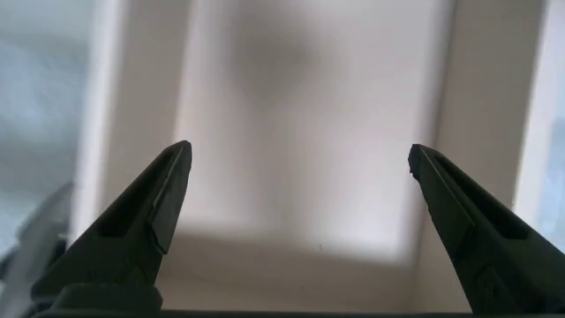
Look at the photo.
If I'm looking through this camera, how far away is point [162, 72]? Use inches. A rough figure will do. Answer: 12 inches
how far is point [136, 91] from point [66, 158] in real life
Use inches. A rough figure will do. Answer: 24 inches
How far back from the lens is point [136, 91]? Use inches. A rough figure will do. Answer: 11 inches
what depth is point [66, 158] at
Use inches. A rough figure will do. Answer: 29 inches
